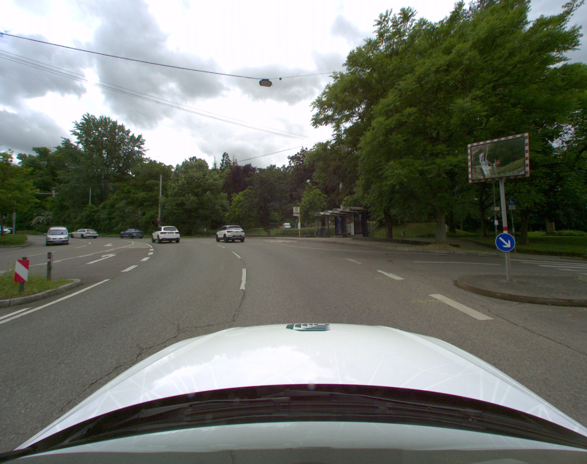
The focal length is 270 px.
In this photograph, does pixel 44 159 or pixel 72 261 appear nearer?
pixel 72 261

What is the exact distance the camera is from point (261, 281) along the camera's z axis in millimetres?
7413

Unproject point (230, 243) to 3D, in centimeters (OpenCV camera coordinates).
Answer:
(-534, 94, 2301)

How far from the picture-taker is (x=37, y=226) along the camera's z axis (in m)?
60.6

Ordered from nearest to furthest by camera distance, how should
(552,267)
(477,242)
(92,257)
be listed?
(552,267) < (92,257) < (477,242)

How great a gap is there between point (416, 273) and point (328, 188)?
3741 cm

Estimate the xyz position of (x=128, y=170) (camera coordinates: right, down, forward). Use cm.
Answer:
(-3837, -1423, 6314)

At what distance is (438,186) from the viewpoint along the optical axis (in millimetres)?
13508

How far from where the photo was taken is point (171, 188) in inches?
1838

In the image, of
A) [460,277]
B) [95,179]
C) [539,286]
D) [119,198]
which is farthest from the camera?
[95,179]

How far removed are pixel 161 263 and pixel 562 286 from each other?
13.0 meters

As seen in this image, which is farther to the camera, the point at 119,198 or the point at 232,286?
the point at 119,198

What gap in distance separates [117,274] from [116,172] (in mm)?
62493

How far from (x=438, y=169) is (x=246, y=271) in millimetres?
8929

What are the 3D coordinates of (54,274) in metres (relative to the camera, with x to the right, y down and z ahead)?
(-6.08, 1.06, 7.10)

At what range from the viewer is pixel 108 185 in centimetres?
6179

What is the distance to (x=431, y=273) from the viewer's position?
780cm

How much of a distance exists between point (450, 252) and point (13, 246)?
35126 mm

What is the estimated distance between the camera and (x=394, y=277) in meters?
7.28

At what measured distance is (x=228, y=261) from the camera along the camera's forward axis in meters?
11.5

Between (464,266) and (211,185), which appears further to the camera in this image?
(211,185)

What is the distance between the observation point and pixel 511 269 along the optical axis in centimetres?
822

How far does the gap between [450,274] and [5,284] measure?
11.2m
